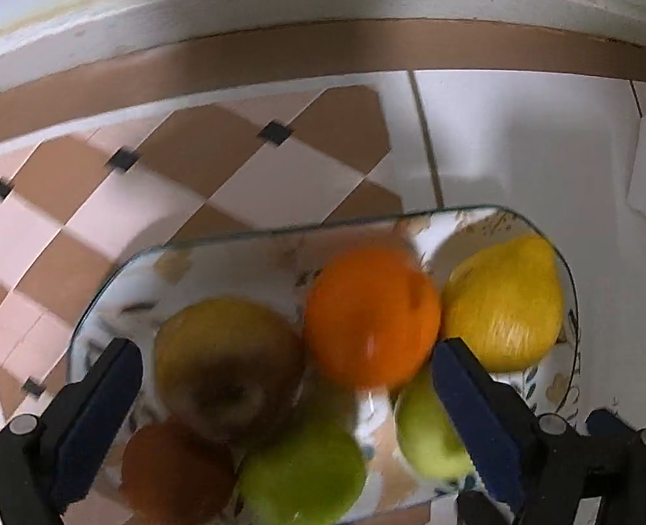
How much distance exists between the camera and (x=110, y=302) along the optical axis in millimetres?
162

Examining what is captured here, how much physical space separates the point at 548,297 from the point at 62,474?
17.9 centimetres

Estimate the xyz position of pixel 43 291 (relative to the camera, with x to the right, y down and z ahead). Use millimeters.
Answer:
(-152, 19, 180)

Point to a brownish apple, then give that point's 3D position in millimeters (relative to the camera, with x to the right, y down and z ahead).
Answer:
[227, 367], at (-33, 38, 135)

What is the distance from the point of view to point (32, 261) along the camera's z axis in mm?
178

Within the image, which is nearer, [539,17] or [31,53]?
[31,53]

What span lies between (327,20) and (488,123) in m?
0.114

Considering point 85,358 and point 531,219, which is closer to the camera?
point 85,358

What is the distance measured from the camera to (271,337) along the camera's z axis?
0.145 metres

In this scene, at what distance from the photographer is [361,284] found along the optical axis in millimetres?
153

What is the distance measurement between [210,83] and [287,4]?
59 mm

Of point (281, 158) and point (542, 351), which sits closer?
point (542, 351)

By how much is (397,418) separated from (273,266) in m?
0.092

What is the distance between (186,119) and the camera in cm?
19.0

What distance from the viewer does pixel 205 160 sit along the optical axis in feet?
0.631

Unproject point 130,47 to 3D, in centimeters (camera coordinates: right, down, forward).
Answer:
(-10.3, -11.6, 17.5)

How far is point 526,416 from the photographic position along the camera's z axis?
7.9 cm

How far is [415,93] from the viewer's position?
20.9 cm
